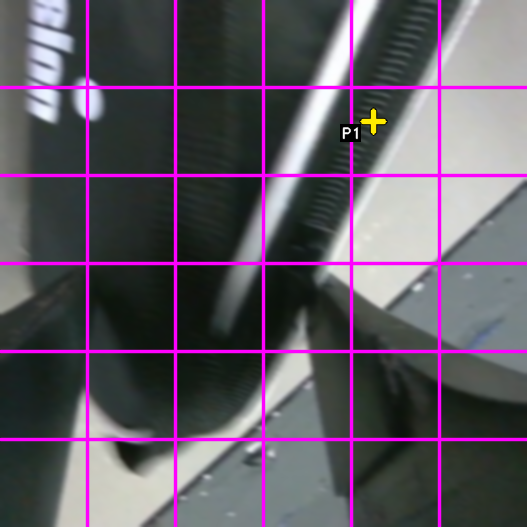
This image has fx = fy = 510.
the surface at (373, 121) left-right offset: Right by 4 centimetres
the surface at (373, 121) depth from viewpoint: 11 centimetres
